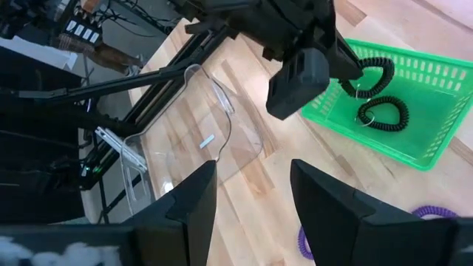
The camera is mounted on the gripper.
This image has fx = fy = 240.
Question: Pushing the black spring keychain @ (378, 62) rightward: does that bring it nearer the image centre?
Answer: No

Question: Counting everything to the gripper's left as seen by the camera, is the black spring keychain @ (378, 62) one of the things counted?
Answer: No

